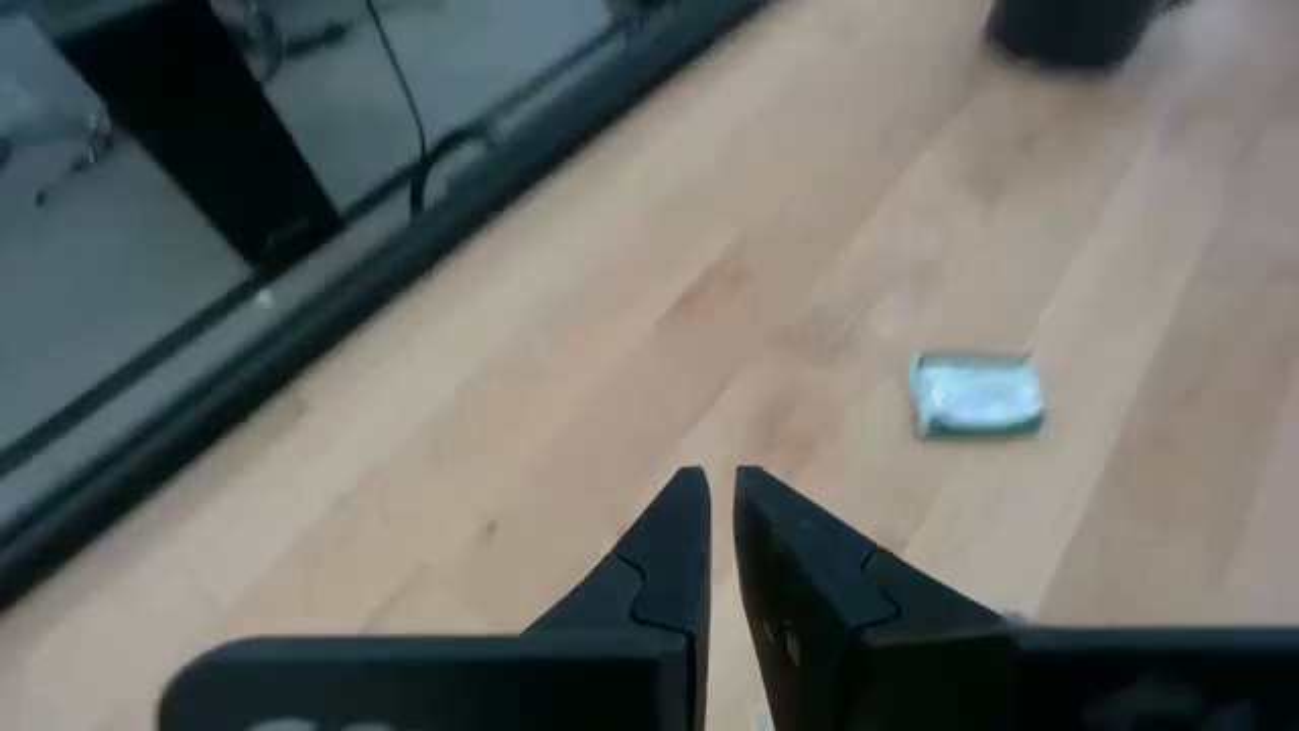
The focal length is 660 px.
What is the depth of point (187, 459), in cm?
28.2
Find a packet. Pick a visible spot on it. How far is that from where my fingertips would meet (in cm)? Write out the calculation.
Where the fingertips would meet: at (716, 487), depth ≈ 11.0 cm
Packet: at (977, 392), depth ≈ 27.7 cm
Ahead = object depth − fingertip depth = 27.7 − 11.0 = 16.7 cm
Right of the fingertips ≈ 12.6 cm
Down from the fingertips ≈ -1.1 cm
Total distance = √(ahead² + right² + down²) = √(16.7² + 12.6² + (-1.1)²) = 20.9 cm
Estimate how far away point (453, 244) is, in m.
0.344
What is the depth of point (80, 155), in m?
1.970
